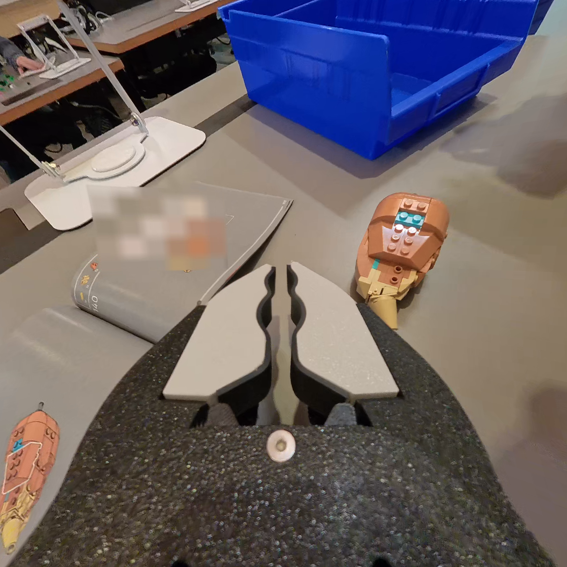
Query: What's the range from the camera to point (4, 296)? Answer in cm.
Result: 23.2 centimeters
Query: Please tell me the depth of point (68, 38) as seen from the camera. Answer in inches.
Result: 53.4 inches
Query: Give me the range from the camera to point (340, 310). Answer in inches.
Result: 3.6 inches
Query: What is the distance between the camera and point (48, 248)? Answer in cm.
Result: 26.1 centimeters
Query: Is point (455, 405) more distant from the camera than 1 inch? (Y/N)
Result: Y
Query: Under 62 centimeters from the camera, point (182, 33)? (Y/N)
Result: N
